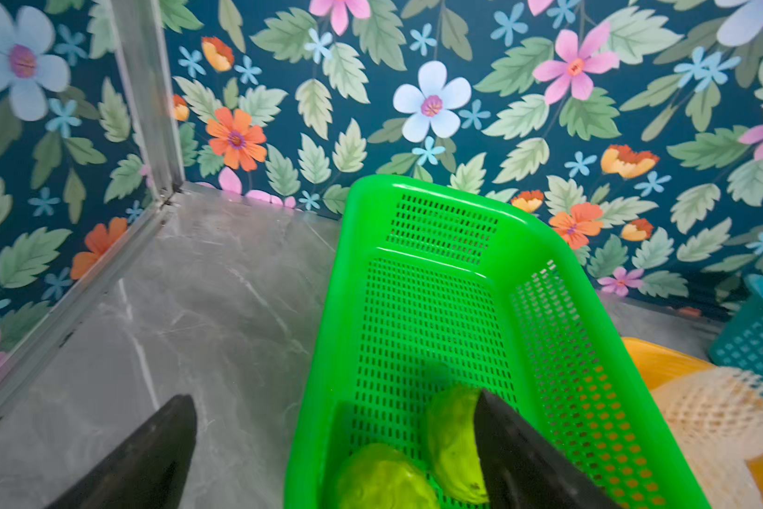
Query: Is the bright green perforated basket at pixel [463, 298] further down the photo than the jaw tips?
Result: no
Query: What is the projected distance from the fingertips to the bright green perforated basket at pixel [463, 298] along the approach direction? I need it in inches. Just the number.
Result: 10
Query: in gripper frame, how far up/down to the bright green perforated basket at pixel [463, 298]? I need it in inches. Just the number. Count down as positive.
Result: 7
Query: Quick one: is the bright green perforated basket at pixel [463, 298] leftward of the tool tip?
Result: no
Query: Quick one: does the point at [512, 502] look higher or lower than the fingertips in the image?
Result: lower
